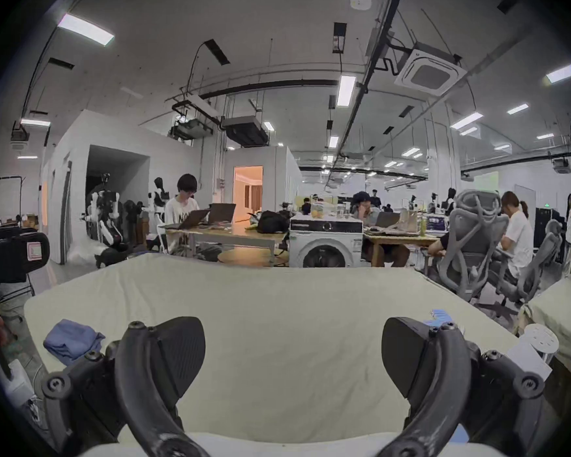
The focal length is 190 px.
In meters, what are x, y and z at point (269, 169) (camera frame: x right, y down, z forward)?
(-0.571, -2.056, 6.270)

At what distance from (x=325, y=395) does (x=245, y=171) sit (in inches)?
268.47

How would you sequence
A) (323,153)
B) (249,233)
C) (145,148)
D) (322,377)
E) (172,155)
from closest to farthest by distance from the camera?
1. (322,377)
2. (249,233)
3. (145,148)
4. (172,155)
5. (323,153)

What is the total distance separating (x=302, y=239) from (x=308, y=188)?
6.553 m

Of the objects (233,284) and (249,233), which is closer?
(233,284)

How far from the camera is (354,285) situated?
0.833m

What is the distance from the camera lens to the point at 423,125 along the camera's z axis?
5.121m

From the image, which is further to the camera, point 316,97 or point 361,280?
point 316,97

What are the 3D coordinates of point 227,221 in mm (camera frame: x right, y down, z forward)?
(-558, -66, 1734)

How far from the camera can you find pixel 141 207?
354.8 centimetres

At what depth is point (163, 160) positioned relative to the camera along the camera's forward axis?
4.471 meters

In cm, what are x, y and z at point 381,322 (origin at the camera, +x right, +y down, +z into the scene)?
(32.1, 31.3, 51.4)

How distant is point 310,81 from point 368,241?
3.764 metres

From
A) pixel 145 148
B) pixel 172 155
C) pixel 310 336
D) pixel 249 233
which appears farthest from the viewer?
pixel 172 155

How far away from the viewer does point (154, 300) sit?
59.5 cm

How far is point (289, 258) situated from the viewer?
4.861 ft

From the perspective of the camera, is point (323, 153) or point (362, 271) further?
point (323, 153)

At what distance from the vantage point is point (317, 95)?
5.446m

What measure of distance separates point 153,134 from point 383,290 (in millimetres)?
5967

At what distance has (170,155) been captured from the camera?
466.7cm

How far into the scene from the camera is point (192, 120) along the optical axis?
4606 mm

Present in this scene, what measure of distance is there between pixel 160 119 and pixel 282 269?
22.298 ft

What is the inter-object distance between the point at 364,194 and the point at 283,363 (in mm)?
2258
